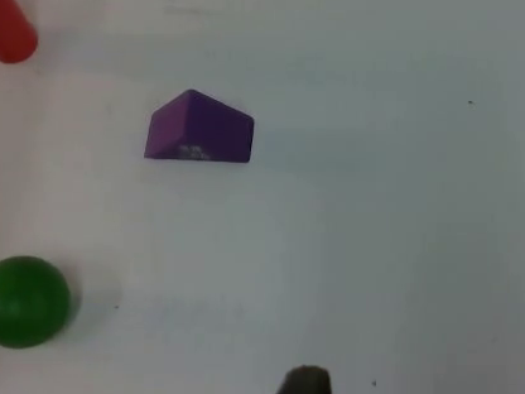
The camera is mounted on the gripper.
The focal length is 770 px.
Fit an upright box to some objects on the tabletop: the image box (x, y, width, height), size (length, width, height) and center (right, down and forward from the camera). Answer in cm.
purple block: [145, 90, 109, 73]; [5.7, 2.8, 3.3]; [-3.6, -3.6, 43.0] cm

